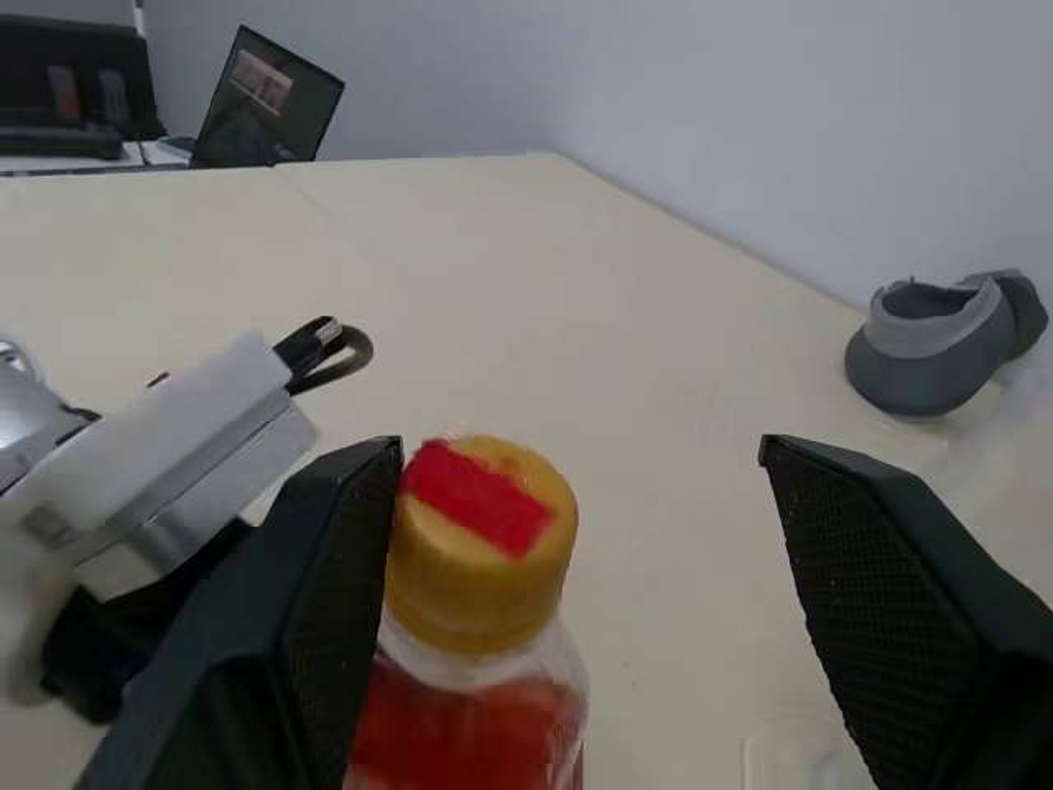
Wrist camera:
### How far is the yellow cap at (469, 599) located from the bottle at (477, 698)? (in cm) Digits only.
2

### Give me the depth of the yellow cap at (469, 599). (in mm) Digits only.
91

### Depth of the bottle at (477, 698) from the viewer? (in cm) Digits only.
10

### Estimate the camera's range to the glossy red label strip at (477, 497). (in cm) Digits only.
10

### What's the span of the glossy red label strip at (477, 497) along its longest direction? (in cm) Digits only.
2

